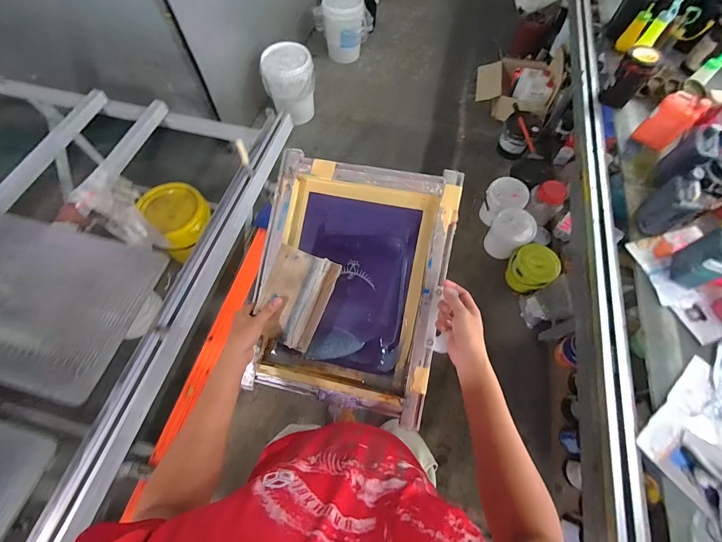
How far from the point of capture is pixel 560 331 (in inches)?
52.46

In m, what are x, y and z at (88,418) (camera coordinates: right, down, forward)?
(-0.575, 0.311, 0.659)

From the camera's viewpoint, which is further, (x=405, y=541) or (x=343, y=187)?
(x=343, y=187)

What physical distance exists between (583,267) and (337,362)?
2.346ft

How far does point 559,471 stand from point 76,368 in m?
1.56

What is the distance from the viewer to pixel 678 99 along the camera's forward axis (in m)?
0.92

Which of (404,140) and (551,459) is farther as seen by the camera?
(404,140)

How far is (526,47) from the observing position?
2232 millimetres

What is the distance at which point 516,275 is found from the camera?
1.53m

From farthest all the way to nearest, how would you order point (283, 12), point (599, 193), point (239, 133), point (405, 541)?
point (283, 12) > point (239, 133) > point (599, 193) > point (405, 541)

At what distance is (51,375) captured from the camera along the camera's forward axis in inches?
27.30

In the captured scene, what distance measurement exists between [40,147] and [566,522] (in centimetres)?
218.9

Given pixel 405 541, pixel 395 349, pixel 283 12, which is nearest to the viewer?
pixel 405 541

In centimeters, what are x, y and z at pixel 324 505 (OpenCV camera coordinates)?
(-3.2, 20.5, 27.4)

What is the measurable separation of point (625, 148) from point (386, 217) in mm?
960

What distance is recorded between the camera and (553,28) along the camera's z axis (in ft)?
6.93

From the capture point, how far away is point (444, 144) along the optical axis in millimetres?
2026

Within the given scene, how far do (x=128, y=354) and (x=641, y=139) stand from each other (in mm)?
1611

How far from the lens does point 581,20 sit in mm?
1281

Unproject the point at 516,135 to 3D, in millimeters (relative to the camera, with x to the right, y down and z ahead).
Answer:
(926, -808, 1865)

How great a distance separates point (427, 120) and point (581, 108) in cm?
116.8

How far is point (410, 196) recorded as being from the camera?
631 millimetres

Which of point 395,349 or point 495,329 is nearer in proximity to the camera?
point 395,349
